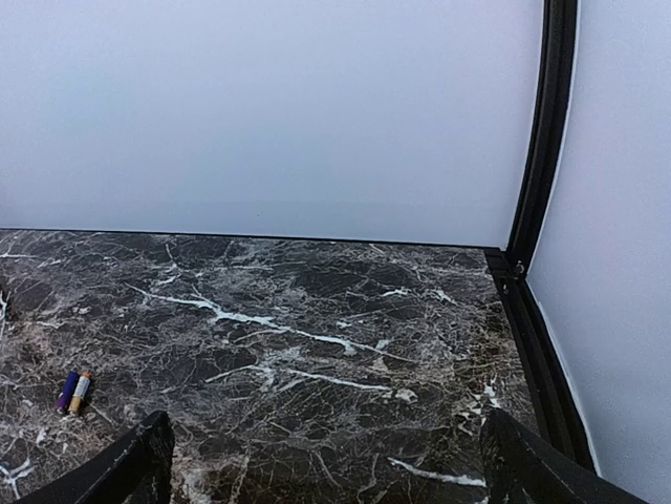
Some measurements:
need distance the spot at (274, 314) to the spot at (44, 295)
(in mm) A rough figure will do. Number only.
312
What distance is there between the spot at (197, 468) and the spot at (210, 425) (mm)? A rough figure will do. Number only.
36
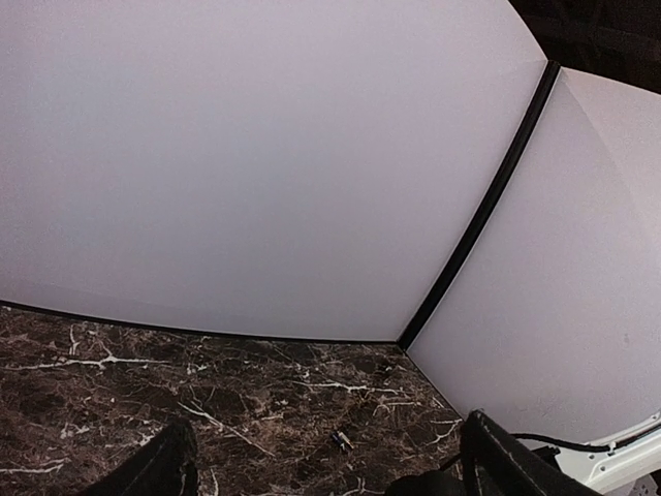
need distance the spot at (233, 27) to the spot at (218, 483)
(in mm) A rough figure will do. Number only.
647
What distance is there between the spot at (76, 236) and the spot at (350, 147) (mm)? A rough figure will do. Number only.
510
